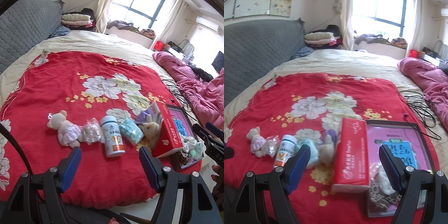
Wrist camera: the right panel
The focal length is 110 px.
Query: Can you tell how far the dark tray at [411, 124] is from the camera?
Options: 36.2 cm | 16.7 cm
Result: 36.2 cm
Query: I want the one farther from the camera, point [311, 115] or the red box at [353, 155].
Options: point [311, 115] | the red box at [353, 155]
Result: point [311, 115]
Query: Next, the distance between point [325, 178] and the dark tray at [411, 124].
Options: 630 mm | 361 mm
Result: 361 mm
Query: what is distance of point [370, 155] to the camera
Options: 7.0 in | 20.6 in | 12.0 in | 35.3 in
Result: 12.0 in
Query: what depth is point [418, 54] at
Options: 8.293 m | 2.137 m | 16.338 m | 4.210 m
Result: 2.137 m
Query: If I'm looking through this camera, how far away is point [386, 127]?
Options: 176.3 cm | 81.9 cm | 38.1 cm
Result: 38.1 cm
